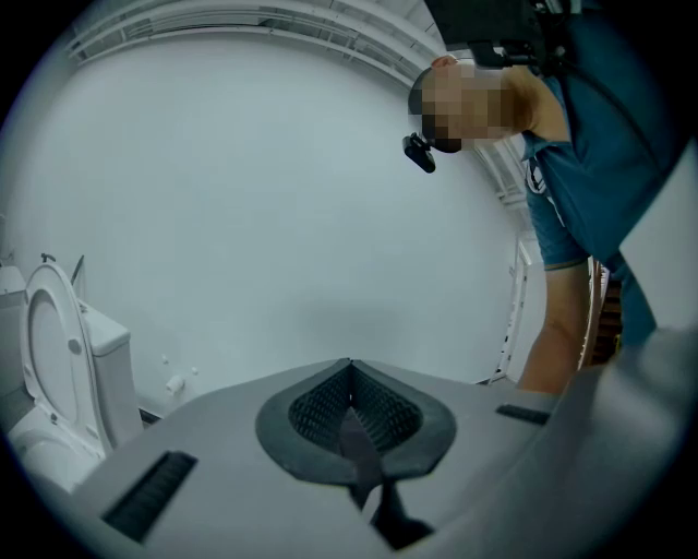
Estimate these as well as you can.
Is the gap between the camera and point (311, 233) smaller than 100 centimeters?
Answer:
yes
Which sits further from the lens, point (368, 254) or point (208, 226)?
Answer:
point (368, 254)
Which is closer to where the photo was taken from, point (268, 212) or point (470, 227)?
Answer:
point (268, 212)
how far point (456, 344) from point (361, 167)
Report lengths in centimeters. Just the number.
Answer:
137.0
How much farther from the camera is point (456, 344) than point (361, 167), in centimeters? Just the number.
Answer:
34.0
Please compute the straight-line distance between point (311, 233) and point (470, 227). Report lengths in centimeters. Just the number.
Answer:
126.5
